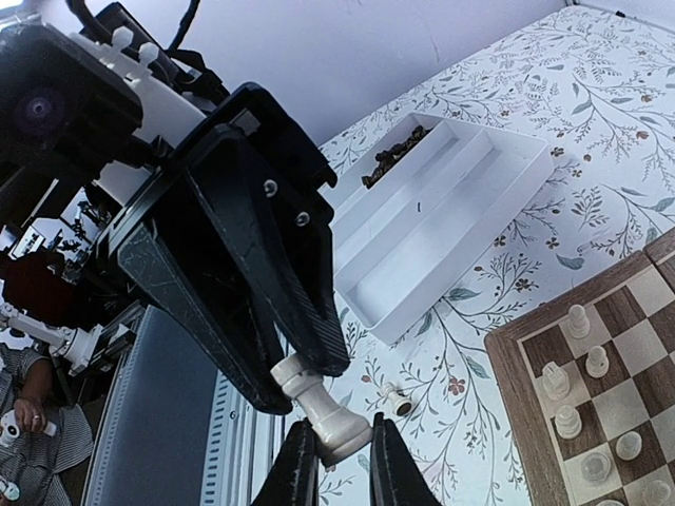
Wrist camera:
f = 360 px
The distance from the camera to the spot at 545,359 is 210 mm.
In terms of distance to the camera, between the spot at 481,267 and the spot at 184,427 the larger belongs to the spot at 184,427.
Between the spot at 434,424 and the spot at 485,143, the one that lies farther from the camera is the spot at 485,143.
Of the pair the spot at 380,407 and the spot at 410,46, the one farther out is the spot at 410,46.
